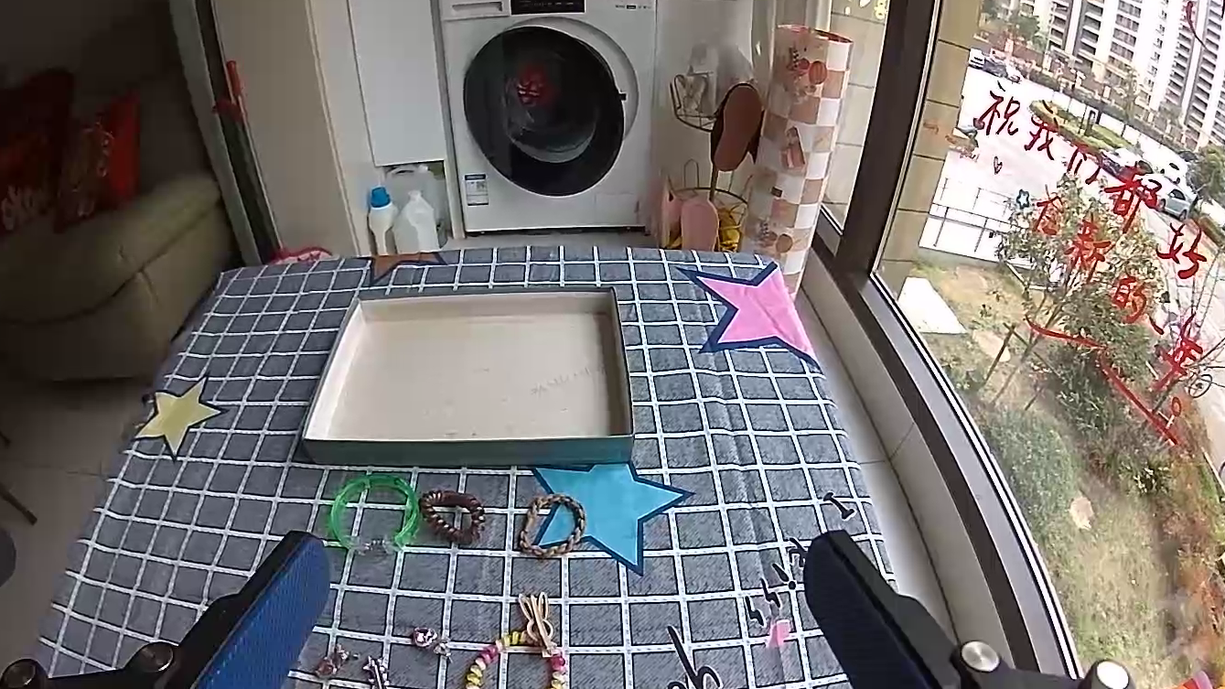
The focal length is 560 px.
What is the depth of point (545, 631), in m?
0.358
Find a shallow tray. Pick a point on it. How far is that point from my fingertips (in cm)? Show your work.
Where the fingertips would meet: at (568, 532), depth ≈ 12.9 cm
Shallow tray: at (521, 377), depth ≈ 54.6 cm
Ahead = object depth − fingertip depth = 54.6 − 12.9 = 41.7 cm
Right of the fingertips ≈ -4.3 cm
Down from the fingertips ≈ -3.6 cm
Straight-line distance = √(ahead² + right² + down²) = √(41.7² + (-4.3)² + (-3.6)²) = 42.1 cm
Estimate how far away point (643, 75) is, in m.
1.400
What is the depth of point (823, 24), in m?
1.087
